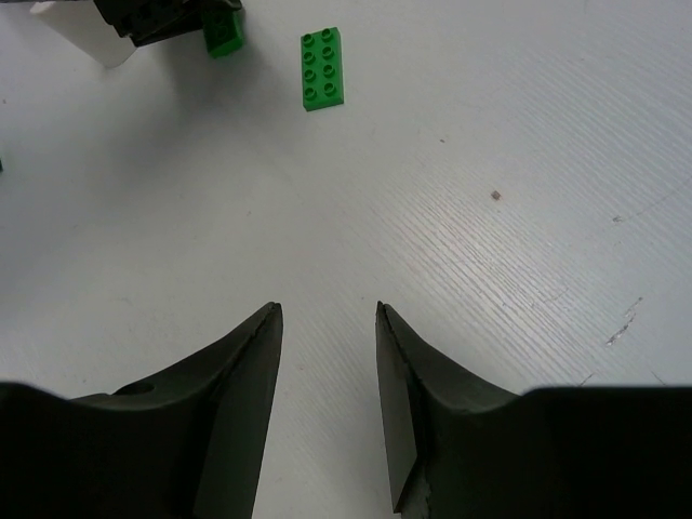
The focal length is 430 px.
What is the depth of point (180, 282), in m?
0.351
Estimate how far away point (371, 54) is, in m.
0.332
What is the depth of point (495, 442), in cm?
4.3
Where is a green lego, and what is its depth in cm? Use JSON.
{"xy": [320, 48], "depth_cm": 33.7}
